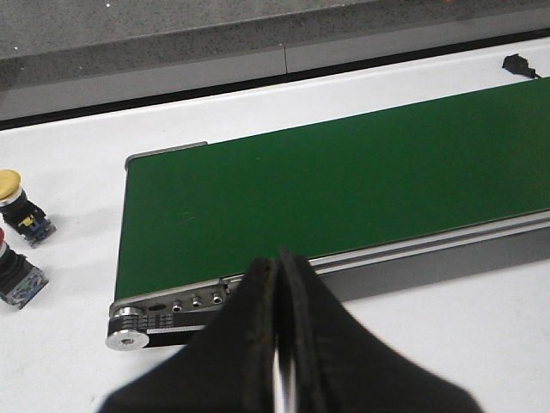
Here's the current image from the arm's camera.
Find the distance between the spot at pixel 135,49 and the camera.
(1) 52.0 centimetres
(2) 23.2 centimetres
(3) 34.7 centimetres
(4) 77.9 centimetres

1

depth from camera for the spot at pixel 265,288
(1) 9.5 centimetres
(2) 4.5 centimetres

1

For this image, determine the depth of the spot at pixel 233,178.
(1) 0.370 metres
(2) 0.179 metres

1

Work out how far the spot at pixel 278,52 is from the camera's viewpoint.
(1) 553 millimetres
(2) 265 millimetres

1

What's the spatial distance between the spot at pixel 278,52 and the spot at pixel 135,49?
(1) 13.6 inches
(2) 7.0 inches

2

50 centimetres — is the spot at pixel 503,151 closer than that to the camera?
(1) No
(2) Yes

2

